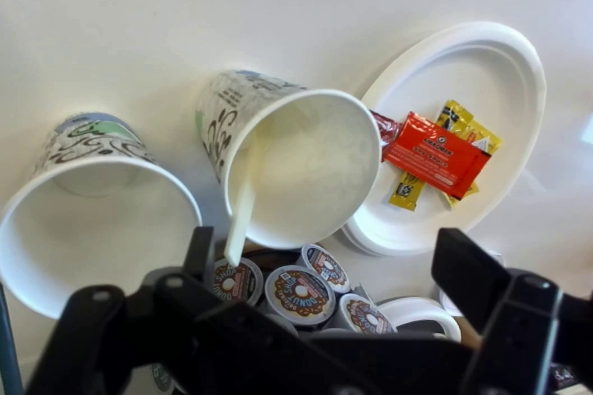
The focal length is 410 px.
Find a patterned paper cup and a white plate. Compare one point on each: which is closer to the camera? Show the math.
Patterned paper cup: at (101, 217), depth ≈ 26.3 cm
White plate: at (472, 65), depth ≈ 35.2 cm
Depths: 26.3 < 35.2
Closer: patterned paper cup
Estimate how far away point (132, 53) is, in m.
0.255
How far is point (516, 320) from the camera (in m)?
0.091
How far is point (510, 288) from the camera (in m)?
0.113
